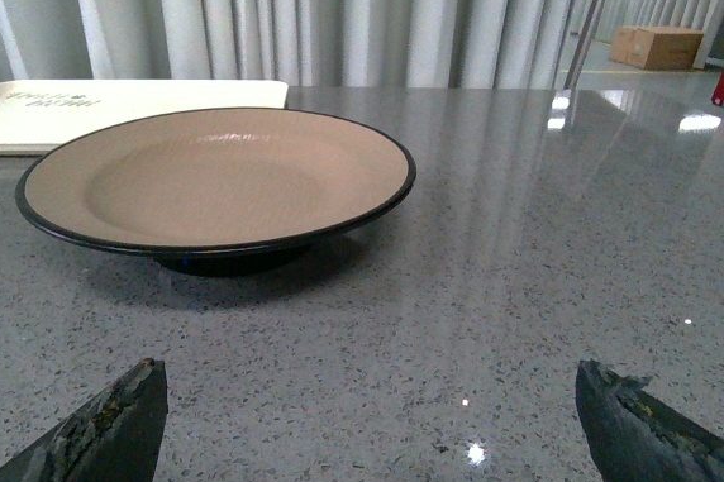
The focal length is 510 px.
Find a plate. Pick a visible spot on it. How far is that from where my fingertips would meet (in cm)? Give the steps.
Where the fingertips would meet: pixel (358, 374), depth: about 10.0 cm
Plate: pixel (219, 173), depth: about 35.4 cm
Forward = object depth - fingertip depth = 35.4 - 10.0 = 25.4 cm
Right of the fingertips: about -7.8 cm
Down from the fingertips: about -8.4 cm
Distance = sqrt(forward^2 + right^2 + down^2) = sqrt(25.4^2 + (-7.8)^2 + (-8.4)^2) = 27.9 cm
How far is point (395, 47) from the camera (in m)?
0.709
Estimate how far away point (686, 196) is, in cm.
38.2
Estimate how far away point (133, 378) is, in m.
0.089
